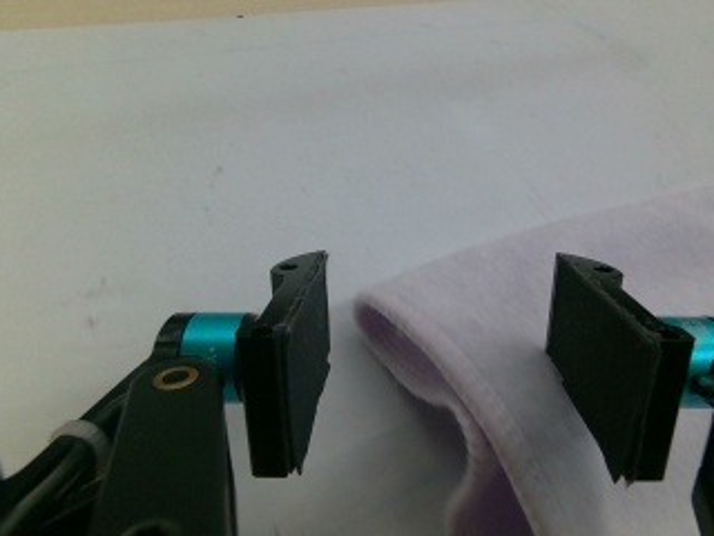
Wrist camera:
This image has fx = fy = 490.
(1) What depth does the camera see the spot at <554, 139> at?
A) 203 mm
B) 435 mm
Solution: A) 203 mm
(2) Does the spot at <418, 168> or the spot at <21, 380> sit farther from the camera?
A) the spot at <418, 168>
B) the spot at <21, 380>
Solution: A) the spot at <418, 168>
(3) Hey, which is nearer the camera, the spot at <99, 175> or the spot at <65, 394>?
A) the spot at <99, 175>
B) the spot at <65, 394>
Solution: B) the spot at <65, 394>
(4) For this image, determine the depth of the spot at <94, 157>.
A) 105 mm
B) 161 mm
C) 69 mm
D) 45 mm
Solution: B) 161 mm
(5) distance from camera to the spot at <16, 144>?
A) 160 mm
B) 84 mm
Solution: A) 160 mm
